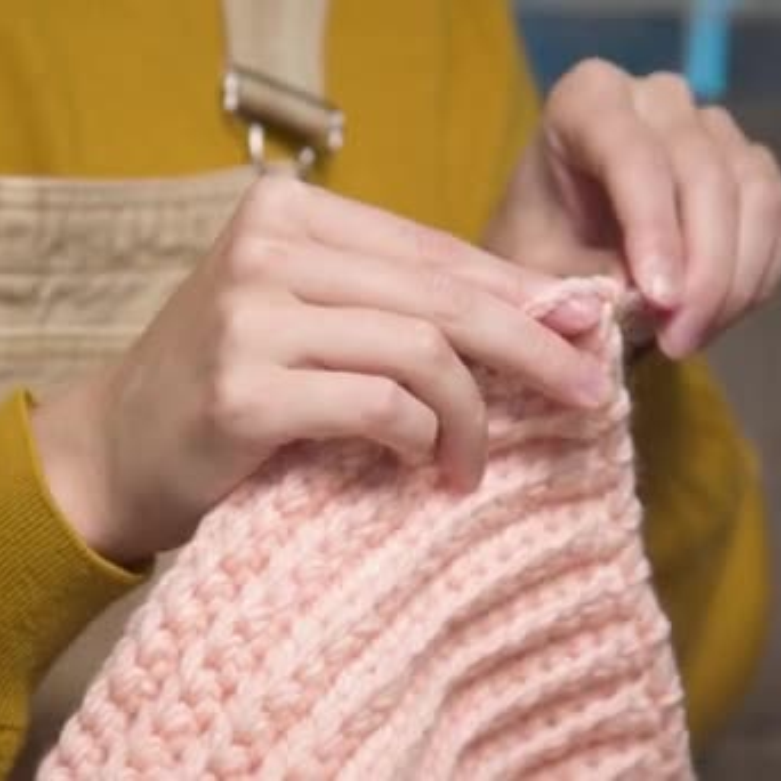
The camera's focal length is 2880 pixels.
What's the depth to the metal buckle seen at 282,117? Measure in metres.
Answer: 0.888 metres
